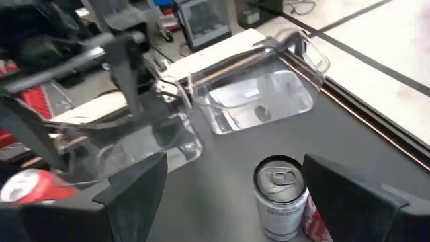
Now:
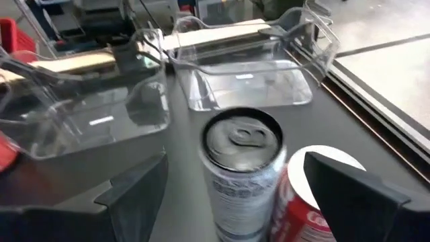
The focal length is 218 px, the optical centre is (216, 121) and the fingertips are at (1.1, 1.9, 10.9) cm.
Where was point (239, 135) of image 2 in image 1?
[278, 178]
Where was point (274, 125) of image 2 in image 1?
[297, 163]
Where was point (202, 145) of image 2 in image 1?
[256, 186]
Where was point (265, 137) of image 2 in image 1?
[294, 176]
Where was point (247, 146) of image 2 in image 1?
[285, 184]
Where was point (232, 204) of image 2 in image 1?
[280, 219]
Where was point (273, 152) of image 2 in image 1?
[302, 187]
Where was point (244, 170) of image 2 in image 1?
[287, 201]
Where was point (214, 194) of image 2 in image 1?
[266, 214]
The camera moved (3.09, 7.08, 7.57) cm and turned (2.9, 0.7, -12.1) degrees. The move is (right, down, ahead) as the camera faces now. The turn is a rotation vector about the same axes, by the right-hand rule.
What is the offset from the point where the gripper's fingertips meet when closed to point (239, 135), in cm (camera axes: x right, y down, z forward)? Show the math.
Match in image 1: (278, 178)
Lens distortion: small
Without the rotation = (278, 178) rotated by (-2.9, -0.7, 12.1) degrees = (261, 201)
Parallax in y = 201 - 135 = 66 px
Pixels from centre = 201 - 121 = 80 px
Depth = (focal length * move down - pixels from centre * move ahead) / parallax = (218 * 7.08 - 80 * 7.57) / 66 = (1543.44 - 605.6) / 66 = 937.84 / 66 = 14.2 cm
Right of the camera = (x - centre x) * depth / focal length = (239 - 216) * 14.2 / 218 = 1.5 cm
Down from the camera = (y - centre y) * depth / focal length = (135 - 121) * 14.2 / 218 = 0.9 cm
Offset = (right, down, depth) - fingertips = (1.5, 0.9, 14.2) - (1.1, 1.9, 10.9) = (0.4, -1.0, 3.3) cm
Would closing now pinch that exact spot? no
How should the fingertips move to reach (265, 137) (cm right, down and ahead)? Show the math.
Match in image 1: (294, 176)
Lens distortion: small
Without the rotation = (294, 176) rotated by (-2.9, -0.7, 12.1) degrees = (278, 203)
Parallax in y = 203 - 137 = 66 px
Pixels from centre = 203 - 121 = 82 px
Depth = (focal length * move down - pixels from centre * move ahead) / parallax = (218 * 7.08 - 82 * 7.57) / 66 = (1543.44 - 620.74) / 66 = 922.7 / 66 = 14.0 cm
Right of the camera = (x - centre x) * depth / focal length = (265 - 216) * 14.0 / 218 = 3.1 cm
Down from the camera = (y - centre y) * depth / focal length = (137 - 121) * 14.0 / 218 = 1.0 cm
Offset = (right, down, depth) - fingertips = (3.1, 1.0, 14.0) - (1.1, 1.9, 10.9) = (2.0, -0.9, 3.1) cm
Would closing now pinch that exact spot? no
